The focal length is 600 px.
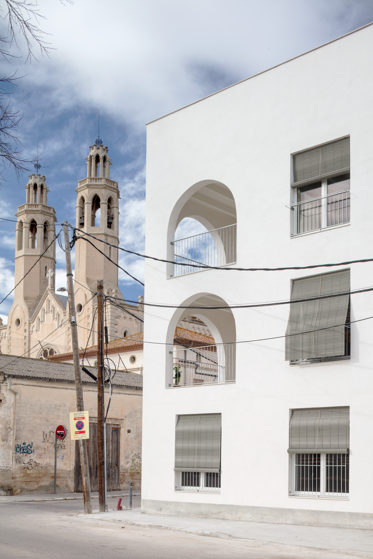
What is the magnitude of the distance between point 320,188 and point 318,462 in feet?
23.1

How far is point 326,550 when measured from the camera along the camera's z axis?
428 inches

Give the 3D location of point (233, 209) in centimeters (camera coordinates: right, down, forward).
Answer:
(168, -249, 2152)

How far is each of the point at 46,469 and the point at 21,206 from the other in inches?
2222

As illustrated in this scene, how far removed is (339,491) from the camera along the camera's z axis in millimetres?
13930

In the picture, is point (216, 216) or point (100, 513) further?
point (216, 216)

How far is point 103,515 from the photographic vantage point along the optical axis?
16.6 meters

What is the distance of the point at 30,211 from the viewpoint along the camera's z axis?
247 ft

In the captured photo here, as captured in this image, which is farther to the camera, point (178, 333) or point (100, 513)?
point (178, 333)

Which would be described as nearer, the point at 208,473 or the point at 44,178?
the point at 208,473

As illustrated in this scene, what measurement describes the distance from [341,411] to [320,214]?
512 centimetres

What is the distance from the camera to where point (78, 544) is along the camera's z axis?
10.7m

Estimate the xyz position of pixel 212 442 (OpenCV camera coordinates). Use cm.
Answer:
(74, 453, 1675)

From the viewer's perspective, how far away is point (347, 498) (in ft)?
44.7

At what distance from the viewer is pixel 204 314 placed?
20797 mm

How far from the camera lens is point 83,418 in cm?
1691

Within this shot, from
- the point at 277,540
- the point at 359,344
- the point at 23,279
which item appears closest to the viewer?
the point at 277,540

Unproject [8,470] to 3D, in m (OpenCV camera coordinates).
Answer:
(-6.87, 7.40, 23.28)

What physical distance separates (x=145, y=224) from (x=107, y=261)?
46.2 metres

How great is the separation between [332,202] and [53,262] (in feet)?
219

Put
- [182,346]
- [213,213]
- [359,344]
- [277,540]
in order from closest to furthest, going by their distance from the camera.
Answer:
[277,540] → [359,344] → [213,213] → [182,346]

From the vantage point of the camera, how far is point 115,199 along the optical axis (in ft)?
222

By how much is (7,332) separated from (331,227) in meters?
63.9
